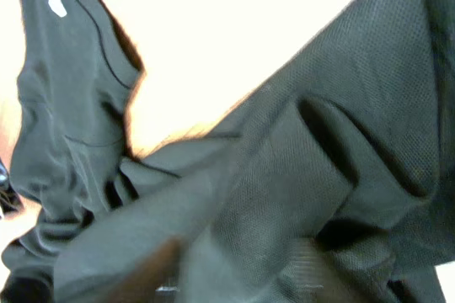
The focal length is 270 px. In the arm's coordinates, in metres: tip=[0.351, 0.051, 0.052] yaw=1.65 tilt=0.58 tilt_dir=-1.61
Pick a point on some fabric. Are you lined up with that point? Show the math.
Fabric: pixel (311, 168)
Spot straight below the gripper: (272, 216)
Gap right in the image: about 0.011 m
Gap up in the image: about 0.021 m
Image right, in the arm's axes = (cos(yaw), sin(yaw)) = (cos(1.65), sin(1.65)) = (-0.079, 0.997)
Image up, in the arm's axes = (-sin(yaw), cos(yaw)) = (-0.997, -0.079)
Move = gap right * image right + gap up * image up = 0.011 * (-0.079, 0.997) + 0.021 * (-0.997, -0.079) = (-0.022, 0.009) m
Goal = tip + move = (0.351, 0.051) + (-0.022, 0.009) = (0.329, 0.060) m
Length of the move = sqrt((-0.022)^2 + 0.009^2) = 0.024 m
Lined up (within 0.02 m)? 0.024 >= 0.02, so no
